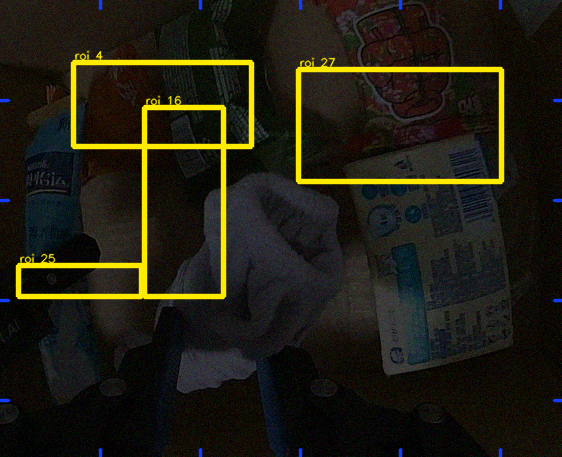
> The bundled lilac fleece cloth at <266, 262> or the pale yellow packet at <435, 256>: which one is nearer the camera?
bundled lilac fleece cloth
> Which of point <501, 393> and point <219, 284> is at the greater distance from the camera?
point <501, 393>
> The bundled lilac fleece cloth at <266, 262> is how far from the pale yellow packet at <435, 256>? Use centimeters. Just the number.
8.2
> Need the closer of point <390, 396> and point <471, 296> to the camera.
point <471, 296>
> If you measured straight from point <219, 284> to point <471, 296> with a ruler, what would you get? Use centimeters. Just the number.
10.4
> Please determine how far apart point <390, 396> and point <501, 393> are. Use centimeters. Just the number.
5.8
